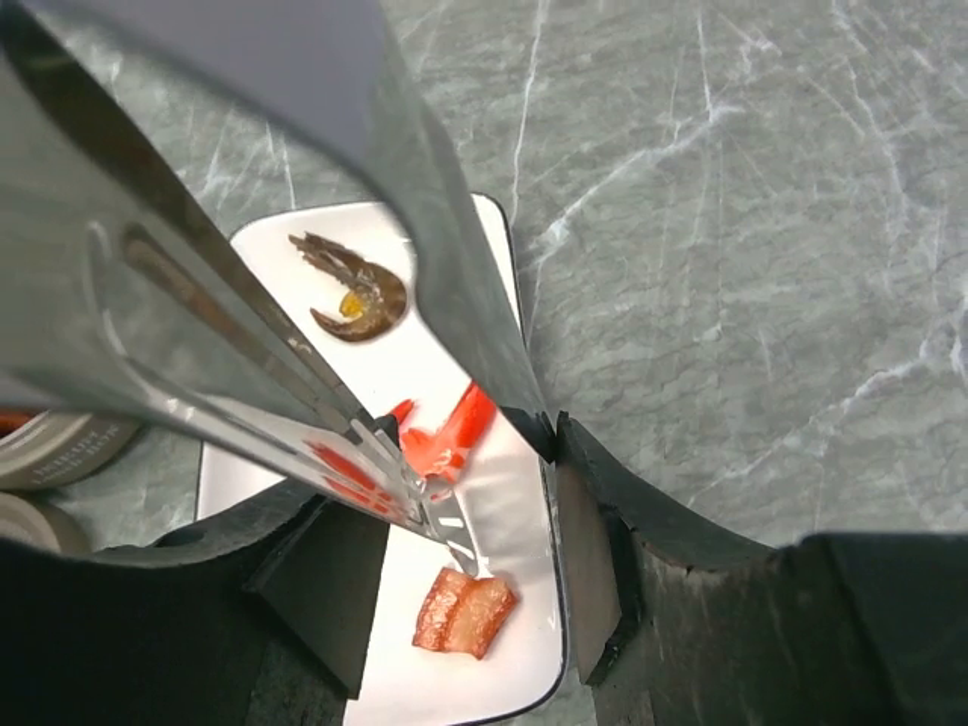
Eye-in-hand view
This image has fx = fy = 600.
**How far in front of the tool tip does the round beige lunch box at <55, 449> sit along the gripper's pointing direction, ignoring sideways offset?**
5.9 cm.

**Please report the left/right offset of the white plate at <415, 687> from the gripper.**
Left by 2.7 cm.

**does the gripper need to shift left to line up with the round beige lunch box at <55, 449>
Reply YES or NO.**
YES.

